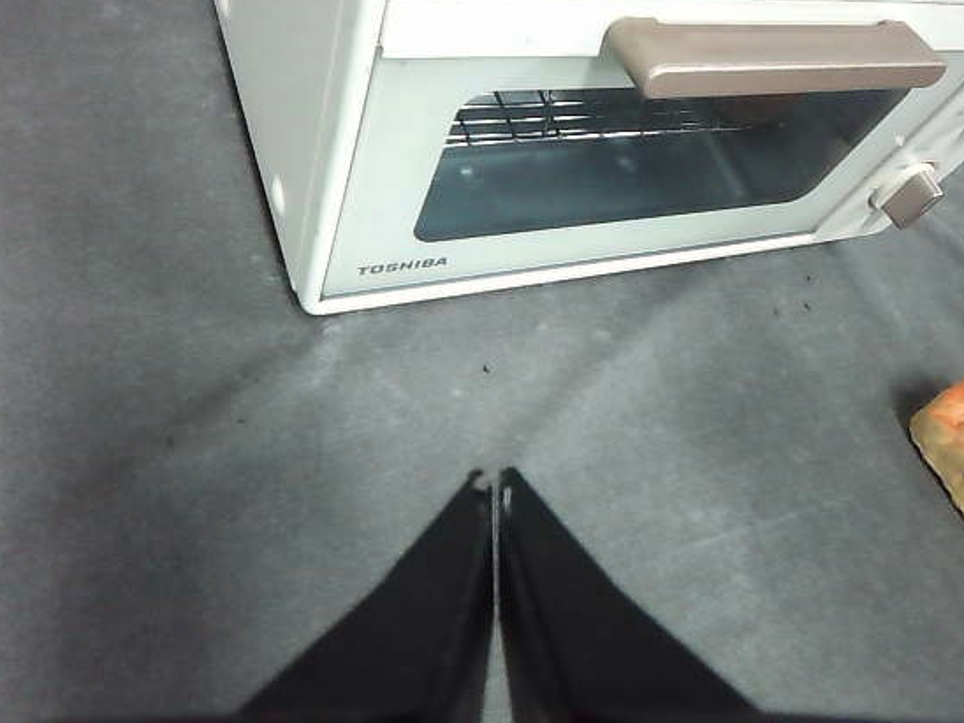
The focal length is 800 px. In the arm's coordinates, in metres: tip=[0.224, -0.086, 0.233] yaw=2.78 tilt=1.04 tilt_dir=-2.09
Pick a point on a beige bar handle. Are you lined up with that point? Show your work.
Beige bar handle: at (774, 57)
Where the gripper would land, going straight down: (348, 720)
Gap right in the picture ≈ 0.100 m
Gap up in the picture ≈ 0.167 m
Picture right, in the arm's axes = (cos(yaw), sin(yaw)) = (cos(2.78), sin(2.78)) = (-0.935, 0.354)
Picture up, in the arm's axes = (-sin(yaw), cos(yaw)) = (-0.354, -0.935)
Move = gap right × picture right + gap up × picture up = 0.100 × (-0.935, 0.354) + 0.167 × (-0.354, -0.935) = (-0.153, -0.121) m
Target = tip + move = (0.224, -0.086) + (-0.153, -0.121) = (0.071, -0.207) m
Length of the move = √((-0.153)² + (-0.121)²) = 0.195 m
Lined up (within 0.02 m)? 0.195 ≥ 0.02, so no
